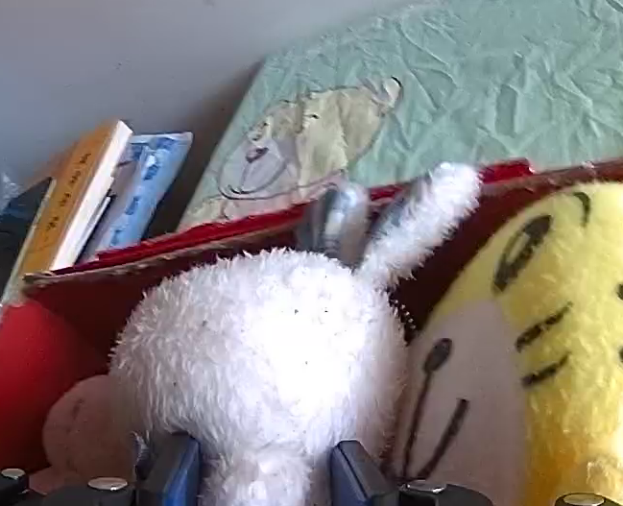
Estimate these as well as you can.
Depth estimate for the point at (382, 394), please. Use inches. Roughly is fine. 6 inches
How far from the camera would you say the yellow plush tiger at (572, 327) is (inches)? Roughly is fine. 5 inches
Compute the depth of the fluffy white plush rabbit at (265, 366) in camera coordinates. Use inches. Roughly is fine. 5 inches
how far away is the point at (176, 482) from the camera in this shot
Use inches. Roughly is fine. 4 inches
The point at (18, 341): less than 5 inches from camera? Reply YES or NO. NO
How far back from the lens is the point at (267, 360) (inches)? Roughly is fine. 5 inches
